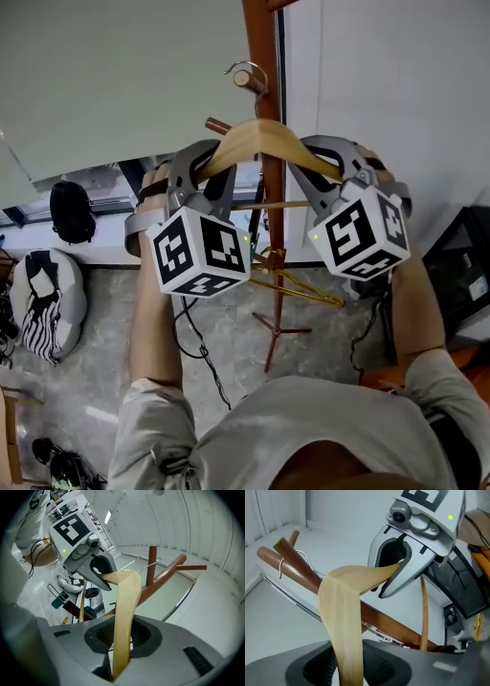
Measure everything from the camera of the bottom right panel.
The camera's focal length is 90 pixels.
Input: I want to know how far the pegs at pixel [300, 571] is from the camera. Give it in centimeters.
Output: I'd estimate 10.6 centimeters.
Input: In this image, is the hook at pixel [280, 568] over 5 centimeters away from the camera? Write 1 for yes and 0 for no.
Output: 1
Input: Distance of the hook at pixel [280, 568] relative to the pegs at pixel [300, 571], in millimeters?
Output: Around 73 millimeters.
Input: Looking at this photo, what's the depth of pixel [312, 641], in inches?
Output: About 23.3 inches from the camera.
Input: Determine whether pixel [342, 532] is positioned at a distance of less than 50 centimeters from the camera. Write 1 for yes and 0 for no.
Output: 0
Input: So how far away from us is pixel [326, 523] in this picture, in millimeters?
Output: 1071 millimeters or so.
